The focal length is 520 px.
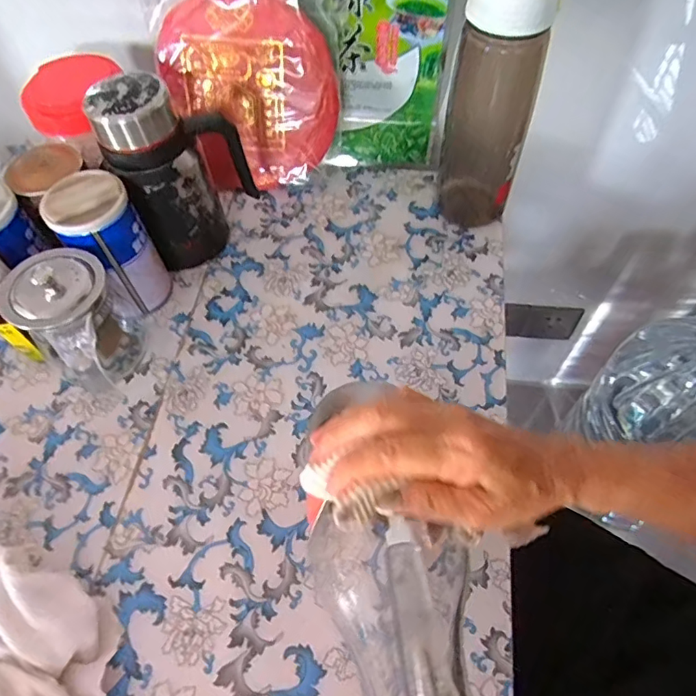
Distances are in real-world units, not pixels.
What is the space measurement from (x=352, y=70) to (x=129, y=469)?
1.424 feet

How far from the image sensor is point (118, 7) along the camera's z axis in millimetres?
510

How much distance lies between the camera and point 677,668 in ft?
1.18

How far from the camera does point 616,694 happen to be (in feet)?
1.15

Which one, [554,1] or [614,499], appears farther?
[554,1]

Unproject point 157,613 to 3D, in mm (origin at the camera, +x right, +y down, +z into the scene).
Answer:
(-134, 186, 367)

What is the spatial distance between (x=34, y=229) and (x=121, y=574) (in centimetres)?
29.2

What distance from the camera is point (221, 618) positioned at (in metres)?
0.36

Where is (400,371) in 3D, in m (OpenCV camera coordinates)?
(0.046, 0.021, 0.460)

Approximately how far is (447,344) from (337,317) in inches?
4.09

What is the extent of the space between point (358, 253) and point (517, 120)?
0.20 metres

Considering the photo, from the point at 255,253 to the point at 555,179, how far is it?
365 mm

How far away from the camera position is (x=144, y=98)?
40.5 centimetres

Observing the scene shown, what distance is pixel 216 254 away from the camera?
0.54m

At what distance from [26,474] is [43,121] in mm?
314

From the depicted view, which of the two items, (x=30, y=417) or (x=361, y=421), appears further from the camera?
(x=30, y=417)

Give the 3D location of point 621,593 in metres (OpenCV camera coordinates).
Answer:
(0.214, 0.192, 0.410)

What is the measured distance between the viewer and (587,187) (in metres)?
0.63

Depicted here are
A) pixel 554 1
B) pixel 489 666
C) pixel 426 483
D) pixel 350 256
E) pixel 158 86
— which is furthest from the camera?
pixel 350 256

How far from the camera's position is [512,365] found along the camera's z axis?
1.01 meters

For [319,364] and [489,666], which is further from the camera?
[319,364]

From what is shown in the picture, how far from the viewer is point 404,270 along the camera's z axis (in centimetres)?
52.0

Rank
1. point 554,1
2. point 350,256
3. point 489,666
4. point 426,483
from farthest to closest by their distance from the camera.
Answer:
1. point 350,256
2. point 554,1
3. point 489,666
4. point 426,483
